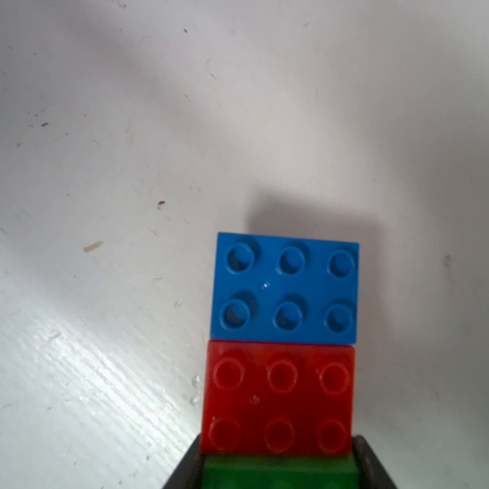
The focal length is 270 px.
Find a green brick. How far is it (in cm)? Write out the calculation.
Pixel: (229, 471)
Opposite edges: (202, 471), (358, 471)
Size in the image = 358 - 202 = 156 px
Physical size ≈ 3.9 cm
Depth = focal length × physical size / size in the image = 270 × 3.9 / 156 = 6.8 cm
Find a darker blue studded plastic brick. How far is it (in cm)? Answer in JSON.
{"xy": [286, 282], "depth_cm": 7.6}
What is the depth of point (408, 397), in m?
0.117
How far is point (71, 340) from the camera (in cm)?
9.9
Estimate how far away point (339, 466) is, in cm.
7.0
